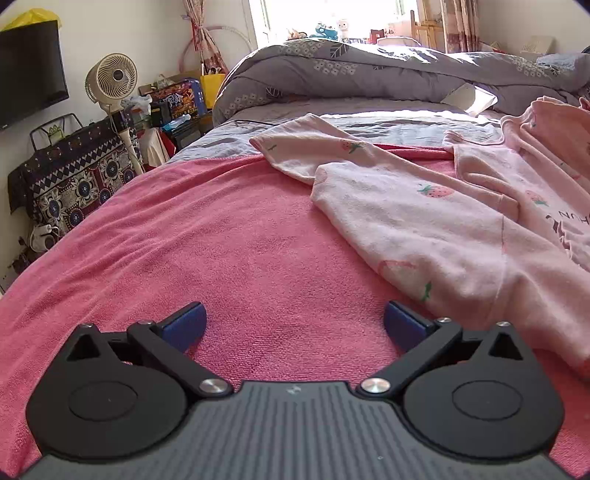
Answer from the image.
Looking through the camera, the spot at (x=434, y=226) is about 164mm away.
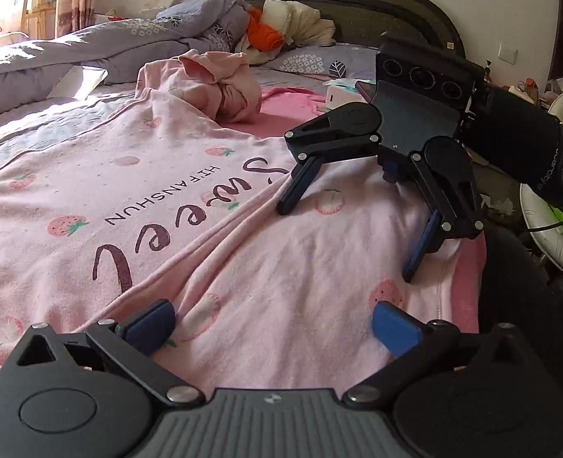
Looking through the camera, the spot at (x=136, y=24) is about 825mm away.
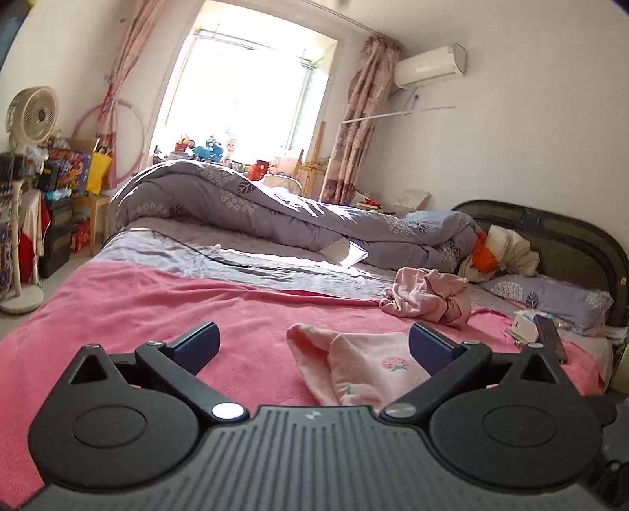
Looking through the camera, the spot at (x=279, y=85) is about 2950mm away.
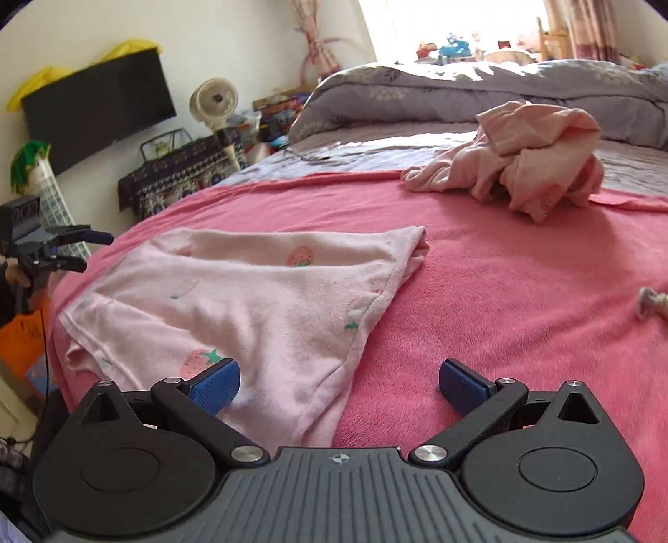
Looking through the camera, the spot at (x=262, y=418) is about 143mm away.
